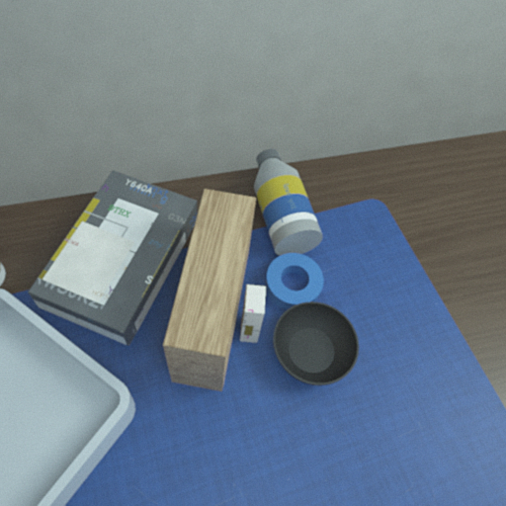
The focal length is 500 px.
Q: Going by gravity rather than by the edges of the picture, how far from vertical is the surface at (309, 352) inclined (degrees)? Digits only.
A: 90
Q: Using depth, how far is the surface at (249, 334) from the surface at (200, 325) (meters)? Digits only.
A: 0.11
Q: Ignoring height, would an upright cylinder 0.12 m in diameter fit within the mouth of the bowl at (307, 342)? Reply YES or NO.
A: NO.
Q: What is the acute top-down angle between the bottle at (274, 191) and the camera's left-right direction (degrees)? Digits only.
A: 75
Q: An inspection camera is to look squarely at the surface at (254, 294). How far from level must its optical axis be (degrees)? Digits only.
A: 90
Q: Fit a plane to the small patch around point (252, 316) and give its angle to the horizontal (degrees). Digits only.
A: 89
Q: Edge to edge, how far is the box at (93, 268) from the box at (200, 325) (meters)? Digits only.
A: 0.02
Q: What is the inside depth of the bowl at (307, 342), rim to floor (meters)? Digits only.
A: 0.03
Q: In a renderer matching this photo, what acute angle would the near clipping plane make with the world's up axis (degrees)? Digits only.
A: 61
